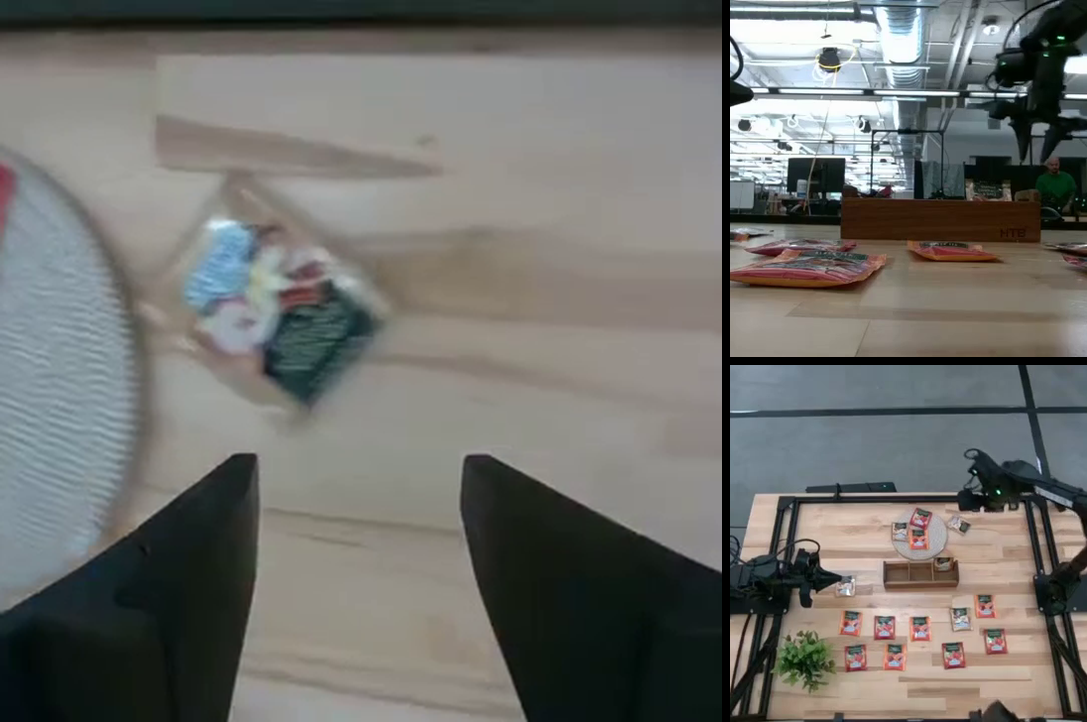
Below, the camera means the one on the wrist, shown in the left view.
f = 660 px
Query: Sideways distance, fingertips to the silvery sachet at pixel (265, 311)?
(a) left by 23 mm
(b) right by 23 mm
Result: a
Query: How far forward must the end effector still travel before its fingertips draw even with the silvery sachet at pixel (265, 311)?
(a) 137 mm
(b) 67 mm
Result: a
